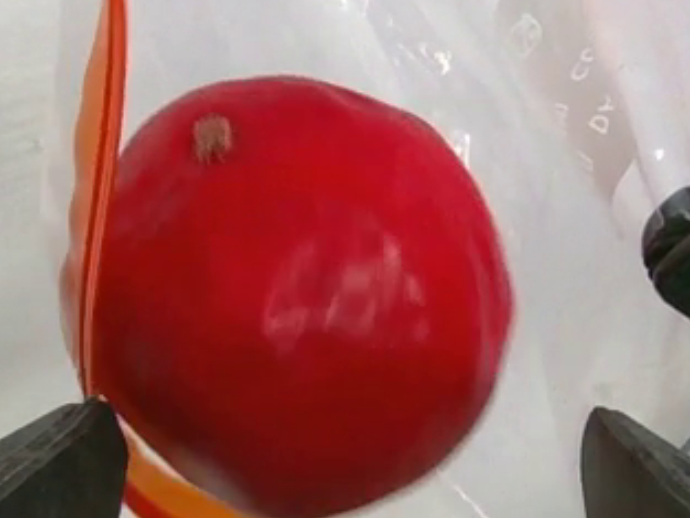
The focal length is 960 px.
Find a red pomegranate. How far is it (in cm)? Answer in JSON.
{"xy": [305, 307], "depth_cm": 14.2}
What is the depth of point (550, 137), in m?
0.538
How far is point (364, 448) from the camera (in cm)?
15.1
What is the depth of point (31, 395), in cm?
31.2
